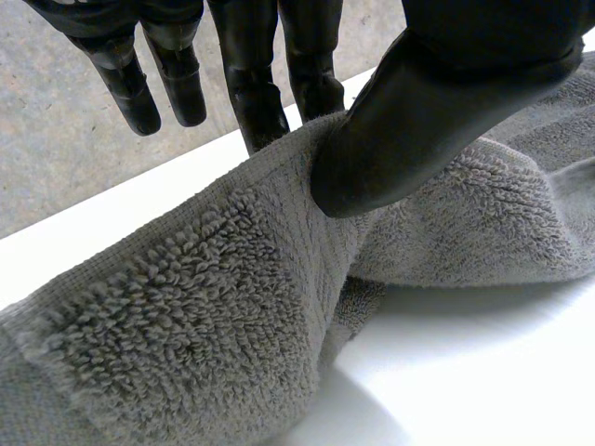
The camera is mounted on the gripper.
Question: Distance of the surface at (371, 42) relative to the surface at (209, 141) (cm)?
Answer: 46.2 cm

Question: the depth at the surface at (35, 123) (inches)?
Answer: 21.8 in

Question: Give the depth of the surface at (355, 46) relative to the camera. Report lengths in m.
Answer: 0.835 m

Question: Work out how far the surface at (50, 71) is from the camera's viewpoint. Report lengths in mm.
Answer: 545 mm

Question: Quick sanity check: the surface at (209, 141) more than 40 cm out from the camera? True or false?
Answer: True

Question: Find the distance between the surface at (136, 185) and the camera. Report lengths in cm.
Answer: 61.3 cm

